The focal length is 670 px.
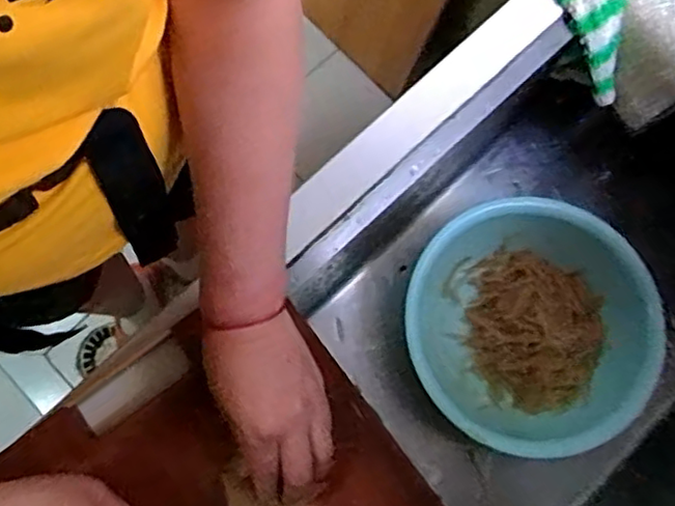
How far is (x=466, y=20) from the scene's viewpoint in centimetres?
114.7

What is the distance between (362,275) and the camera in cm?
76.2

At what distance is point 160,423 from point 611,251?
47.7 centimetres

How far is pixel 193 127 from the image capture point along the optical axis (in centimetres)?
36.2

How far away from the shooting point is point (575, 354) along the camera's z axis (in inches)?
27.90

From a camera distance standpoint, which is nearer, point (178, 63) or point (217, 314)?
point (178, 63)

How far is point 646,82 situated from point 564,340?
0.867 ft

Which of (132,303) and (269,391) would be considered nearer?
(269,391)

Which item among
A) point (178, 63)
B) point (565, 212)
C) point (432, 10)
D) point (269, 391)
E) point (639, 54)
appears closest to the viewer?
point (178, 63)

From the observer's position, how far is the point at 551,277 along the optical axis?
736 millimetres

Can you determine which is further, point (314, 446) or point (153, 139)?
point (314, 446)

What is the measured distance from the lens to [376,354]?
29.87 inches

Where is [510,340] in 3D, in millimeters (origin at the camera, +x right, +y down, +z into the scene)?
(184, 94, 728)

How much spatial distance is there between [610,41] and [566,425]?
379 millimetres

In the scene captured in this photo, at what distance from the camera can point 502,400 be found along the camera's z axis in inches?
28.83

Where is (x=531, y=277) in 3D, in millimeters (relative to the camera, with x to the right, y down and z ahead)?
(211, 27, 743)

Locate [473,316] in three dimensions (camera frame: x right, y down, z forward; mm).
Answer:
(149, 70, 745)

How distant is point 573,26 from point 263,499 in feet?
1.510

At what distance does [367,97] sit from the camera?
1.391 m

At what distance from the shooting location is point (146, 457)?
48.0 cm

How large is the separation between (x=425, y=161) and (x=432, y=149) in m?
0.011

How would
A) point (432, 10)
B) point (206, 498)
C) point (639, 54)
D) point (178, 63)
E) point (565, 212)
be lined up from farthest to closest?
point (432, 10) > point (565, 212) > point (639, 54) > point (206, 498) > point (178, 63)

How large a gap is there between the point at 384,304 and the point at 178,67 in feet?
1.520
